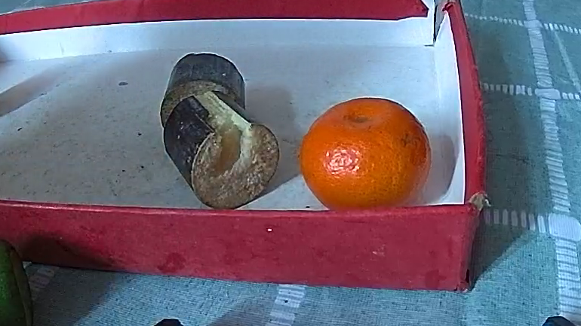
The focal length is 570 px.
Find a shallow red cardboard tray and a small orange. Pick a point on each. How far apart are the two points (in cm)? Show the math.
Shallow red cardboard tray: at (313, 246), depth ≈ 16.0 cm
Small orange: at (363, 154), depth ≈ 18.4 cm
Difference in the image plane ≈ 3.1 cm
Depth difference = 18.4 - 16.0 = 2.4 cm
Straight-line distance = sqrt(difference in the image plane^2 + depth difference^2) = sqrt(3.1^2 + 2.4^2) = 3.9 cm
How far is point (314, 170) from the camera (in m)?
0.19
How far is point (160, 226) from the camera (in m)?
0.16
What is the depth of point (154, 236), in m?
0.16
